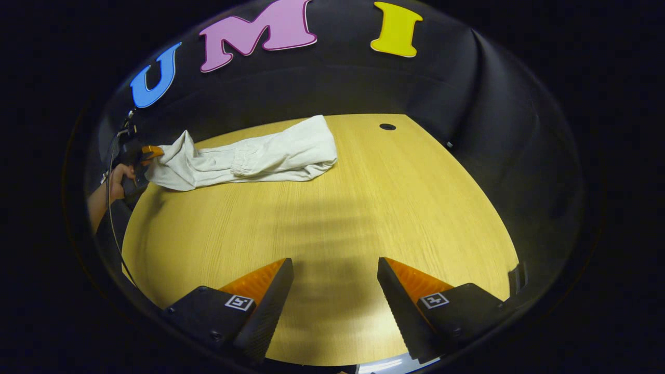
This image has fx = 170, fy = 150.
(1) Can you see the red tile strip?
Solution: no
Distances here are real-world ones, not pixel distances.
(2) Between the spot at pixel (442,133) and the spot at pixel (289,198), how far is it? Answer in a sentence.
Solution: In the real scene, the spot at pixel (289,198) and the spot at pixel (442,133) are separated by 702 millimetres, point to point.
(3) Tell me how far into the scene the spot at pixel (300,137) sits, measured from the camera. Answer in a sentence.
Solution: The spot at pixel (300,137) lies at roughly 384 millimetres from the camera.
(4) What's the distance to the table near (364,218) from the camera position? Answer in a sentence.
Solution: The scene depth at the table near (364,218) is 277 millimetres.
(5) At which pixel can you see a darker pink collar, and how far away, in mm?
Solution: This photo doesn't show any darker pink collar.
